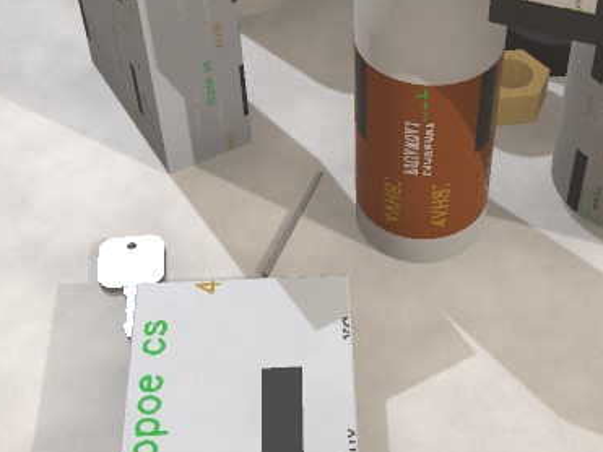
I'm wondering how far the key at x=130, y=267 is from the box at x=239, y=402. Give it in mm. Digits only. 98
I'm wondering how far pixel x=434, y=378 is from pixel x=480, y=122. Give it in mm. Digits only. 97
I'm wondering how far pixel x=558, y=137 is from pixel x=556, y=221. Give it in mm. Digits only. 36
